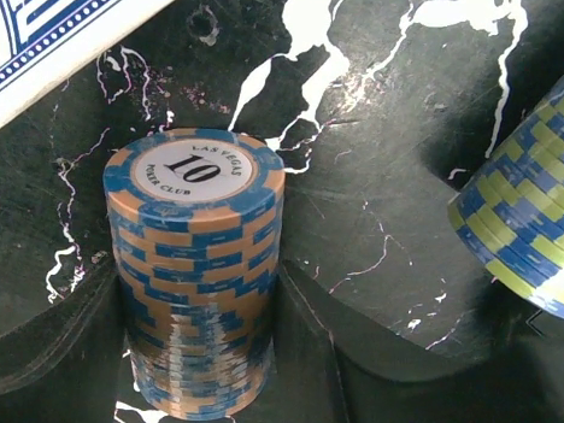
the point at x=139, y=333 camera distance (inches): 4.8
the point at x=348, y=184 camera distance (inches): 5.7
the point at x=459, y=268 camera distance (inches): 6.6
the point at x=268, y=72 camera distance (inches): 4.9
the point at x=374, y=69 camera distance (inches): 5.0
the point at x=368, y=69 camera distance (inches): 5.0
